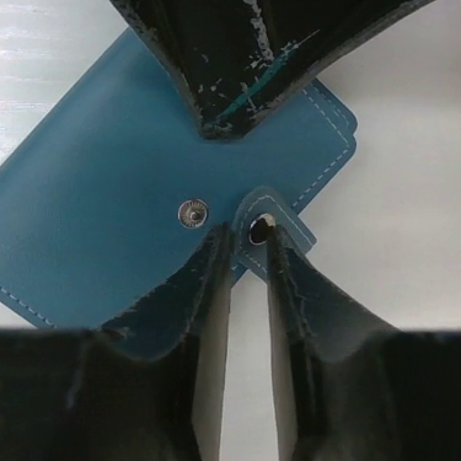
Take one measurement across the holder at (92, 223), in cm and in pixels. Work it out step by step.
True span ≈ 7.2 cm
Edges: (59, 102), (243, 271)
Span in the image = sqrt((243 - 59)^2 + (271 - 102)^2) = 250 px
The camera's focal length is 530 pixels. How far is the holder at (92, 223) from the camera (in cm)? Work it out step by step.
Distance from the camera = focal length * true span / span in the image = 530 * 7.2 / 250 = 15.3 cm
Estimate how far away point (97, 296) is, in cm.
14.8
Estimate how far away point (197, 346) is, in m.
0.077
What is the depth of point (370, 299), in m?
0.202
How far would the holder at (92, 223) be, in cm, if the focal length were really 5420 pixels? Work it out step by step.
Distance from the camera = focal length * true span / span in the image = 5420 * 7.2 / 250 = 156.1 cm
